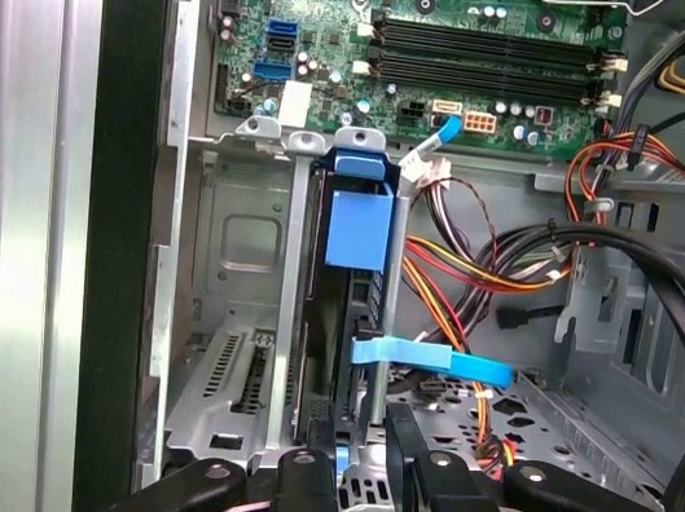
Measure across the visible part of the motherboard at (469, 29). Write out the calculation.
Actual span ≈ 24.3 cm
Edges: (220, 8), (621, 42)
Apparent span = sqrt((621 - 220)^2 + (42 - 8)^2) = 402 px
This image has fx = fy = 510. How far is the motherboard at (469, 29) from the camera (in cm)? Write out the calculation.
Depth = focal length * actual span / apparent span = 510 * 24.3 / 402 = 30.8 cm
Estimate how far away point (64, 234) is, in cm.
33.1
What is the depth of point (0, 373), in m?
0.34
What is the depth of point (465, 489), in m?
0.10
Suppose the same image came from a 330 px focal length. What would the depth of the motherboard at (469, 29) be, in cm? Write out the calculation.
Depth = focal length * actual span / apparent span = 330 * 24.3 / 402 = 19.9 cm
